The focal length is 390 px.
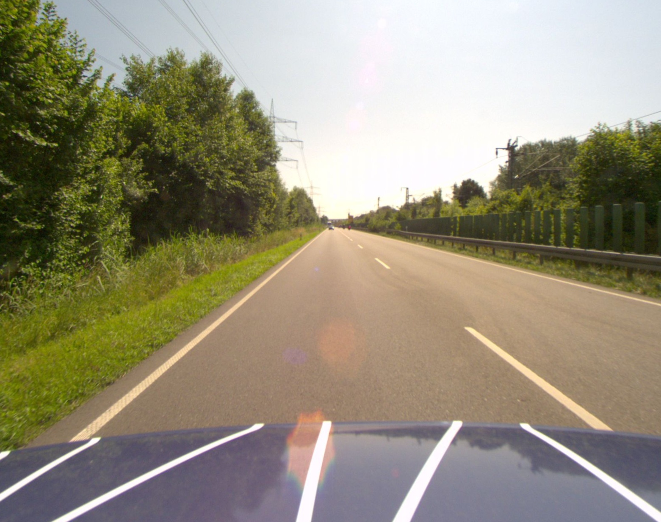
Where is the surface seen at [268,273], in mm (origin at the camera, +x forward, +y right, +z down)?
(13622, -2206, 407)

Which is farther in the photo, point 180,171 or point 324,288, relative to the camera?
point 180,171

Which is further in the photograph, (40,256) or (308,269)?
(308,269)

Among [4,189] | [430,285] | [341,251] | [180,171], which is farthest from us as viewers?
[341,251]

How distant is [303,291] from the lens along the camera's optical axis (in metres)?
9.94

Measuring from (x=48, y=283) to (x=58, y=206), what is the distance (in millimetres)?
1838

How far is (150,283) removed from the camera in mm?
9735

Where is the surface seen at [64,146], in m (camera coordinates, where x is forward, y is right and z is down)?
(8.29, -5.91, -2.54)

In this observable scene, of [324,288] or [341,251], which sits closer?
[324,288]

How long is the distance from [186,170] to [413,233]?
2363 centimetres

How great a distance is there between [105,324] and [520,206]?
2063 centimetres

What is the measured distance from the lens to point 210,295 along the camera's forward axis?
351 inches

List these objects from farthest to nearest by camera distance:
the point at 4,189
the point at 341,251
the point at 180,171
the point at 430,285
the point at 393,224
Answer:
1. the point at 393,224
2. the point at 341,251
3. the point at 180,171
4. the point at 430,285
5. the point at 4,189

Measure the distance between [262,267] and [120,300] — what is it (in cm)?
689

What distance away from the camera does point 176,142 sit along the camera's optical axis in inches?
635

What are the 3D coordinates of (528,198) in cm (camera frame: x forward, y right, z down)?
(2076, 1068, -339)

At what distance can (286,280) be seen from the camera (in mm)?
11847

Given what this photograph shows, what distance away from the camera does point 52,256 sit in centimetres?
882

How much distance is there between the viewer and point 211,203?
21.4 metres

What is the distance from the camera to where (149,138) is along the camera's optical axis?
15063mm

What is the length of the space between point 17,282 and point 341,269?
942 centimetres

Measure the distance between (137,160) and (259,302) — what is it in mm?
9574

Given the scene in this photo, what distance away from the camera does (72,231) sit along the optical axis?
35.3 feet
